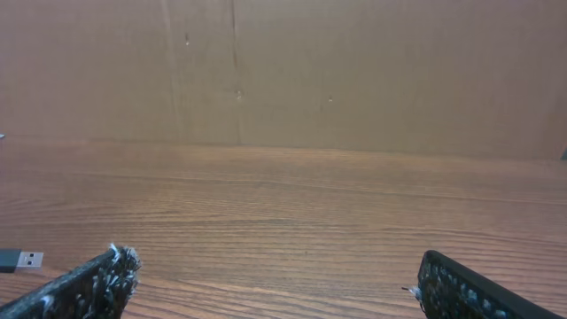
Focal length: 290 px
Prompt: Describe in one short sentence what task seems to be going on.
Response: No clear task is visible, though the open gripper may be approaching the small item at the left edge.

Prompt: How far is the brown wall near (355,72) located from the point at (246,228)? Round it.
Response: 0.37 m

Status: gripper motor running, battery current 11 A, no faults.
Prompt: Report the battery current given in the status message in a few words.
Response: 11 A

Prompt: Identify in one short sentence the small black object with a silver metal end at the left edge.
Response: It looks like a USB flash drive or a USB plug.

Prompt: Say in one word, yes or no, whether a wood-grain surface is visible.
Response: Yes

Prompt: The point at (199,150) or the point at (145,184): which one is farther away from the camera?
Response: the point at (199,150)

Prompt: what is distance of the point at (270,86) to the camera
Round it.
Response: 0.59 m

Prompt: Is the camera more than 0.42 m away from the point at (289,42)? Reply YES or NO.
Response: YES

